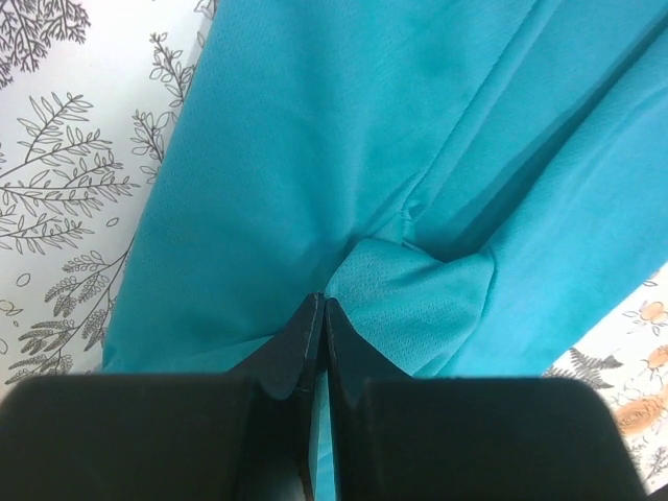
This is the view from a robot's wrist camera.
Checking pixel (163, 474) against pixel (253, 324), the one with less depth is pixel (163, 474).
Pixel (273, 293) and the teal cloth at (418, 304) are 6.1 centimeters apart.
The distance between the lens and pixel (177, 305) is 17.3 centimeters.
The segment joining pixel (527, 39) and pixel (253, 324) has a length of 15.4 centimeters.
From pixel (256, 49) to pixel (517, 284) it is 14.6 centimeters.
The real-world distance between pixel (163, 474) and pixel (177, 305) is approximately 15.3 centimeters.
